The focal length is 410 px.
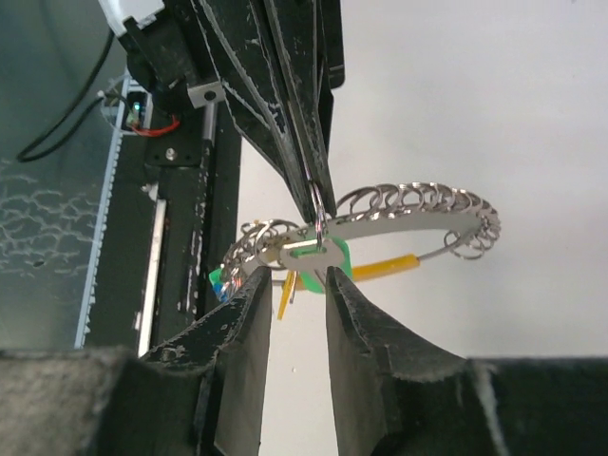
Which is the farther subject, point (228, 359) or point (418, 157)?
point (418, 157)

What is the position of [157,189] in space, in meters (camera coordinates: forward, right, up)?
(0.509, -0.184, 0.048)

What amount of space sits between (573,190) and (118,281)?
1.917 ft

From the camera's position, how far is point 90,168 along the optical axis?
20.35 inches

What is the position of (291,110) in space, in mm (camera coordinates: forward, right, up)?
(155, -5, 45)

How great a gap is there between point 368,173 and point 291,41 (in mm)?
393

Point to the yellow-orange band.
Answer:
(383, 267)

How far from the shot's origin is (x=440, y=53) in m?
0.610

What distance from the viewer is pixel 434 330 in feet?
1.526

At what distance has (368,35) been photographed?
24.34 inches

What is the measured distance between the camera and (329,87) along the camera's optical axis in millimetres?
207

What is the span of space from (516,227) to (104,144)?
0.540 metres

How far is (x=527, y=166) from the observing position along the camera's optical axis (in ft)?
1.793

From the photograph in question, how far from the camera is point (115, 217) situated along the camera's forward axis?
49.5cm

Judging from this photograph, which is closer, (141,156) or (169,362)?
(169,362)

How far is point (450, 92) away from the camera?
0.586m

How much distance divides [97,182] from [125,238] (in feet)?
0.288
